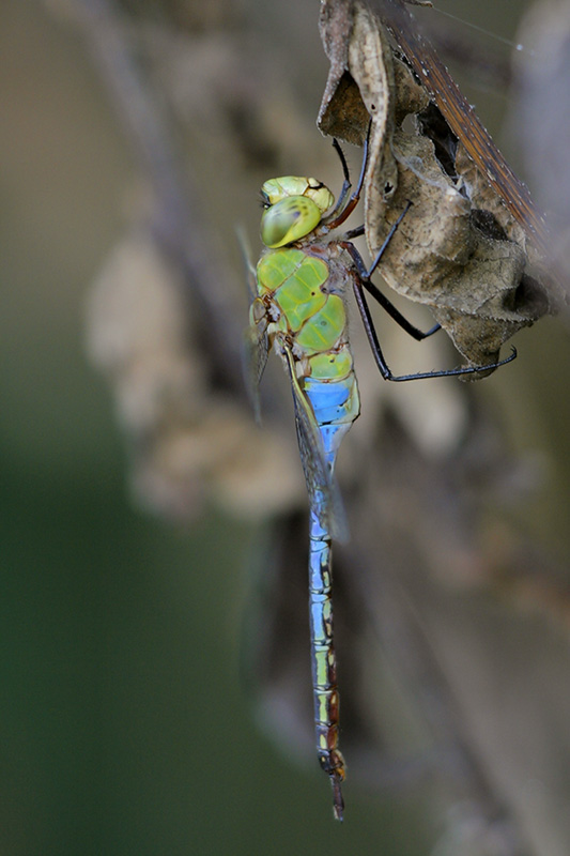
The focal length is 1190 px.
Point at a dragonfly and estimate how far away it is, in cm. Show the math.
Pixel: (321, 381)
Endpoints: (337, 146), (337, 814)
Size in the image = 814 − 146 = 668 px
Physical size ≈ 7.7 cm
Distance from the camera = focal length × physical size / size in the image = 1190 × 7.7 / 668 = 13.7 cm
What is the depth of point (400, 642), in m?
0.181
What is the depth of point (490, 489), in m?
0.172
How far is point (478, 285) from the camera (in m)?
0.110
